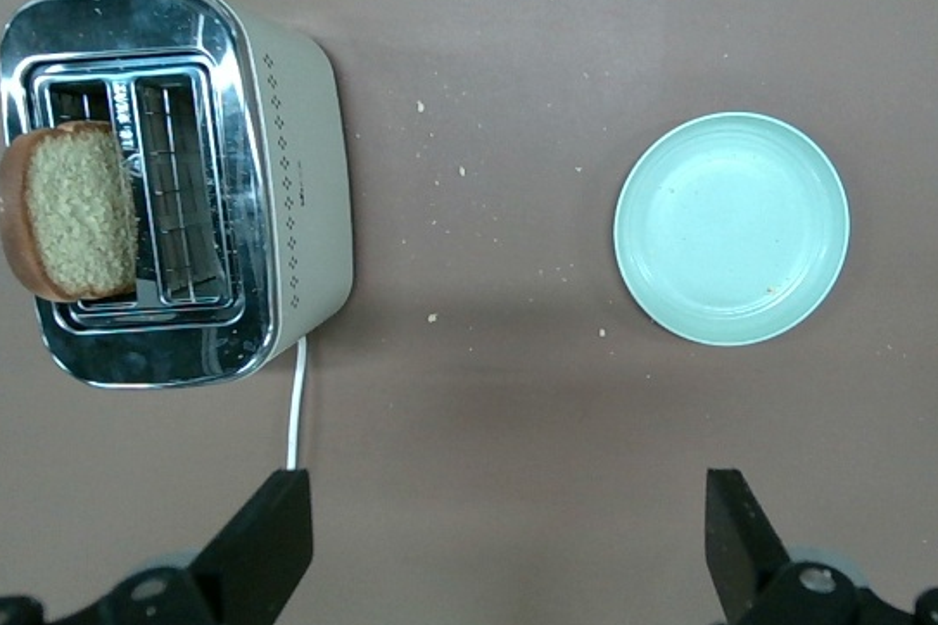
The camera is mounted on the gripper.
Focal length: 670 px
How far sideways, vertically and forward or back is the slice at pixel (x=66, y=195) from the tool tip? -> left 26.8 cm / up 6.3 cm / forward 22.1 cm
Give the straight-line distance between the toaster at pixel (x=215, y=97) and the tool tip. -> 32.9 cm
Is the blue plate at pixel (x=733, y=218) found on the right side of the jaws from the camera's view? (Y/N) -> Y
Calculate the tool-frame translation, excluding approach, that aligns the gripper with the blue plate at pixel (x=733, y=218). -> right 16.4 cm / up 3.6 cm
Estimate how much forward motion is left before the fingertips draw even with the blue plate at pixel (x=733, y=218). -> 41.4 cm
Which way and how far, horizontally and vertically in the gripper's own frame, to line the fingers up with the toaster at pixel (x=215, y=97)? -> left 19.0 cm / up 12.0 cm
